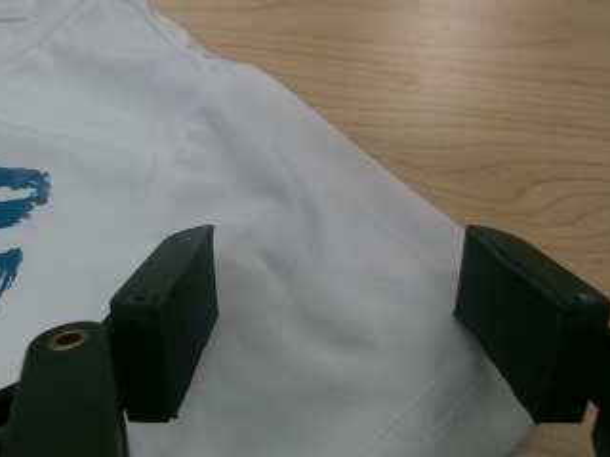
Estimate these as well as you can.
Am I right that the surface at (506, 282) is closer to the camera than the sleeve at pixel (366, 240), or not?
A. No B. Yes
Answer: B. Yes
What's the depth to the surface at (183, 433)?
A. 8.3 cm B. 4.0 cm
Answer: A. 8.3 cm
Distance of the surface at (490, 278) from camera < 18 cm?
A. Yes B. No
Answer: A. Yes
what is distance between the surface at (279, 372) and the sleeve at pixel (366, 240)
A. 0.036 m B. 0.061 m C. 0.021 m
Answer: A. 0.036 m
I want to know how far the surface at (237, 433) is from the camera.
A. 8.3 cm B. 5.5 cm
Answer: A. 8.3 cm
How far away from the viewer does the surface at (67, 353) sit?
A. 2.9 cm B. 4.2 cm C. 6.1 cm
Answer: C. 6.1 cm
